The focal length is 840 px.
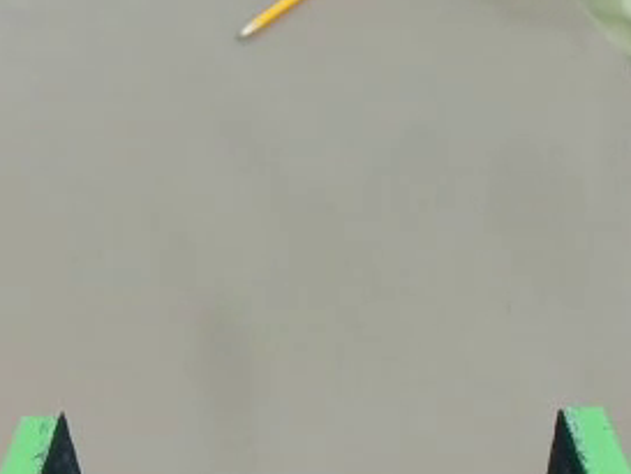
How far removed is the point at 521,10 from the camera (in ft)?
2.077

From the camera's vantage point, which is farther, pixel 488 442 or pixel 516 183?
pixel 516 183

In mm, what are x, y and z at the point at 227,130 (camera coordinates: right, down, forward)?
(-61, -73, 576)

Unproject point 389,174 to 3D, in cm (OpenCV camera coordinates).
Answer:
(5.0, -4.2, 57.2)

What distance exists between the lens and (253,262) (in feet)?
1.778

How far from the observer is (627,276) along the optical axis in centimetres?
55.6

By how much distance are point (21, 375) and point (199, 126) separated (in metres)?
0.208

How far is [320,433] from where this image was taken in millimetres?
505

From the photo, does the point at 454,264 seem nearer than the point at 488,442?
No

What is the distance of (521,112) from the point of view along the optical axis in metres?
0.598

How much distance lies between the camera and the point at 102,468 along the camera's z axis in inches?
19.18

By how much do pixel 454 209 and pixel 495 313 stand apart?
0.077 metres

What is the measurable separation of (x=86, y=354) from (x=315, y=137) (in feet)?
0.699

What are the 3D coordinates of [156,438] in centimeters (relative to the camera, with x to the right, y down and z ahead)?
(-9.7, 12.3, 49.7)

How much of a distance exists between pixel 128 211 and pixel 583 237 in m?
0.311

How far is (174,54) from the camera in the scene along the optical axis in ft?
1.954

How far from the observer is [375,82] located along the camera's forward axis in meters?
0.598

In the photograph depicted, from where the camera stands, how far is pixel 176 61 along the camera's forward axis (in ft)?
1.948

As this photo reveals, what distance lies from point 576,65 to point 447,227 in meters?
0.177

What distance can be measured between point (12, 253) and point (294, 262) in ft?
0.614

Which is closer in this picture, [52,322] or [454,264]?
[52,322]
